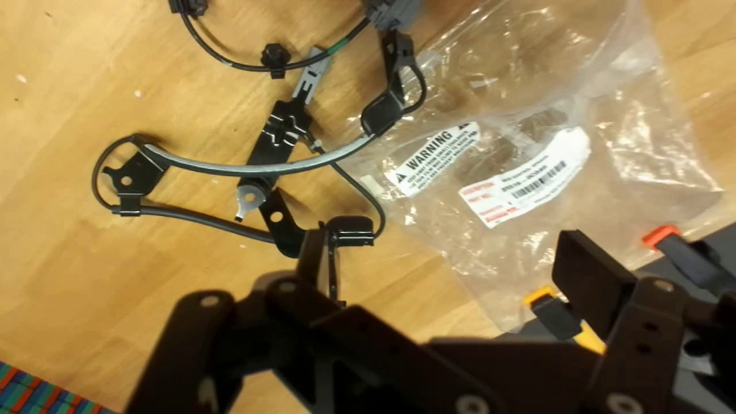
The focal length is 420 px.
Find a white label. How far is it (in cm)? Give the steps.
Pixel: (502, 197)
Endpoints: (475, 212), (589, 145)
Apparent size = sqrt((589 - 475)^2 + (212 - 145)^2) = 132 px
True size: about 10.3 cm
Distance from the camera = focal length * true size / apparent size = 420 * 10.3 / 132 = 32.8 cm
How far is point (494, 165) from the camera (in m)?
0.351
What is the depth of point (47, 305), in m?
0.459
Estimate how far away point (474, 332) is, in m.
0.478
